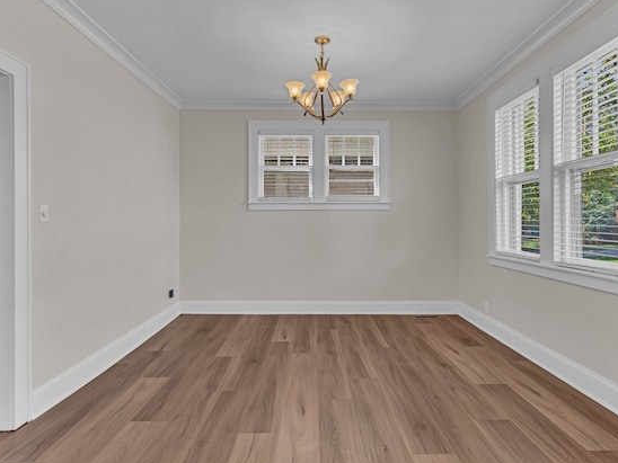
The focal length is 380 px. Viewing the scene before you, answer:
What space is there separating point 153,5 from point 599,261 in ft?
11.8

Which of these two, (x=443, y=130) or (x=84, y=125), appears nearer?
(x=84, y=125)

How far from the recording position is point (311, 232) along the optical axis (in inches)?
196

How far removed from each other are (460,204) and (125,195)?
3901mm

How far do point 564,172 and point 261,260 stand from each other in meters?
3.44

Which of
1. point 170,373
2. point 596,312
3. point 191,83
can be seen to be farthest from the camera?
point 191,83

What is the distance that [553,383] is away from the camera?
277 cm

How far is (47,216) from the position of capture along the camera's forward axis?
2.54 meters

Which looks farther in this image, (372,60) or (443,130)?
(443,130)

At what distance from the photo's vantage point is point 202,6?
2.74 m

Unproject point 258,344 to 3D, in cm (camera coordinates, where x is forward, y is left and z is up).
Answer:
(376, 49, -111)

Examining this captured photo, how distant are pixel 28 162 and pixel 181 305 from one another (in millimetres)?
2957

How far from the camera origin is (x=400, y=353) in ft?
11.4

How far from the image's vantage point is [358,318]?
478 centimetres

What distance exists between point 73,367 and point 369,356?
7.64ft

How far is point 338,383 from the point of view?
2.82m

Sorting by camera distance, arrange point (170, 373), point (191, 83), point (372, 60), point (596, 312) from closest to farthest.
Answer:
1. point (596, 312)
2. point (170, 373)
3. point (372, 60)
4. point (191, 83)

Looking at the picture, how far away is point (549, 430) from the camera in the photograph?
2.15 meters

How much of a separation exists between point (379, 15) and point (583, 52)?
145 centimetres

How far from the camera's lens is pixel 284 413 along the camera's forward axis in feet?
7.82

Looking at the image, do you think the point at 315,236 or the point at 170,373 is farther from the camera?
the point at 315,236

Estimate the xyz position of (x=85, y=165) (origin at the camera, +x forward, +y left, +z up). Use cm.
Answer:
(296, 173, 51)

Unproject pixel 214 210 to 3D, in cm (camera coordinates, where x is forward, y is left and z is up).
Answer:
(498, 123, 28)
